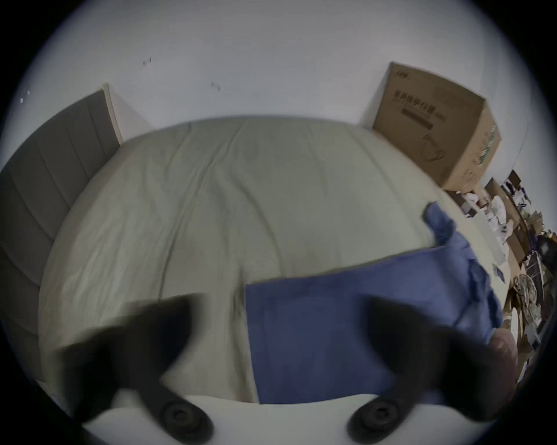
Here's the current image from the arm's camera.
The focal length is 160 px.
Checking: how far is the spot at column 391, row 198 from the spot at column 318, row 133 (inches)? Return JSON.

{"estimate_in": 15.2}

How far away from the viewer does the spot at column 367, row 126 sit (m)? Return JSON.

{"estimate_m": 0.833}

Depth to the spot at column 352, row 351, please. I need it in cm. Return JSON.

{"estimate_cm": 15.1}

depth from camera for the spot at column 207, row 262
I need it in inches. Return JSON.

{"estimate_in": 8.6}

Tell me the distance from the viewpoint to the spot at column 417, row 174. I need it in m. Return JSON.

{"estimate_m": 0.493}

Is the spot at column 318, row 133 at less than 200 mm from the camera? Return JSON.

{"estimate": false}

